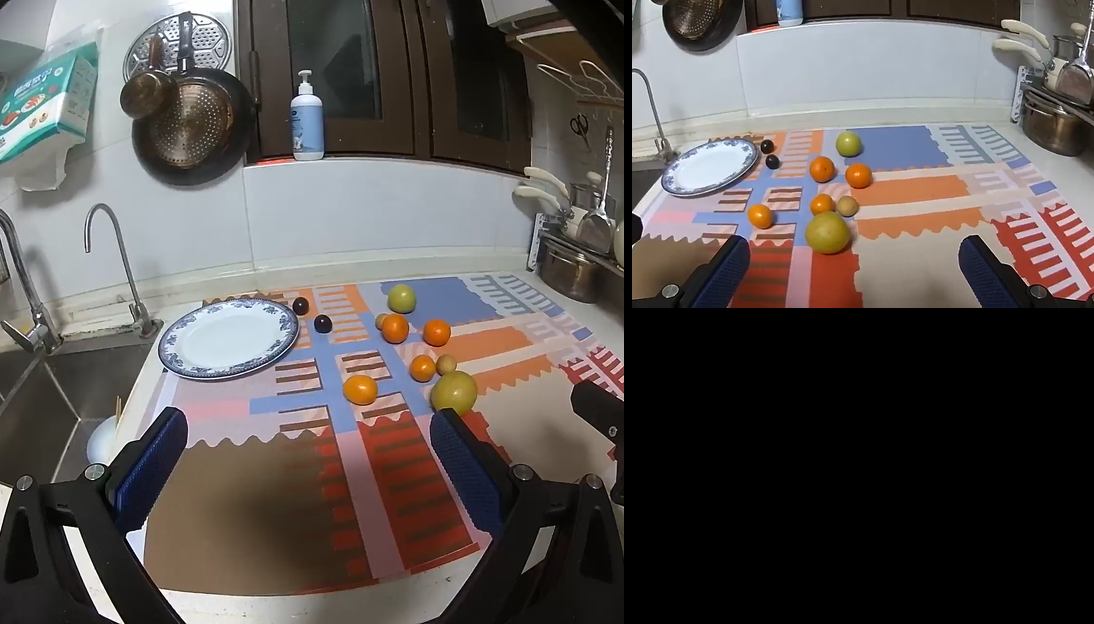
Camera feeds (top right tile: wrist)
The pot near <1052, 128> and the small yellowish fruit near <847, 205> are 19.5 inches apart.
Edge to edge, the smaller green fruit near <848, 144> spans 2.0 inches.
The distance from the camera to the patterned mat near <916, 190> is 15.1 inches.
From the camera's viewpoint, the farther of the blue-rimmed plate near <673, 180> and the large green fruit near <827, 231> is the blue-rimmed plate.
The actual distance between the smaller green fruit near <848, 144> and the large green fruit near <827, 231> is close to 8.8 inches.
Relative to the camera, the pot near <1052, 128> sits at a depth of 17.6 inches.
